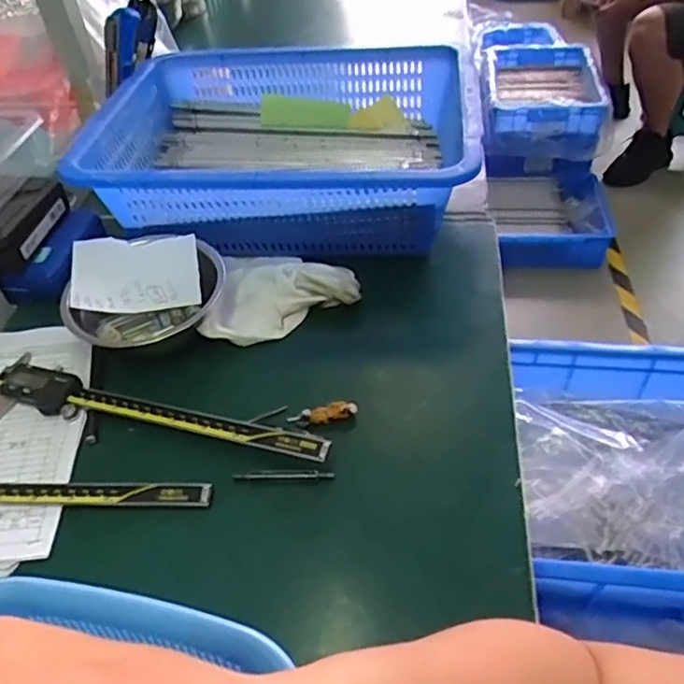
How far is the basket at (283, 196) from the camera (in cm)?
60.4
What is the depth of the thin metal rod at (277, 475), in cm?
42.6
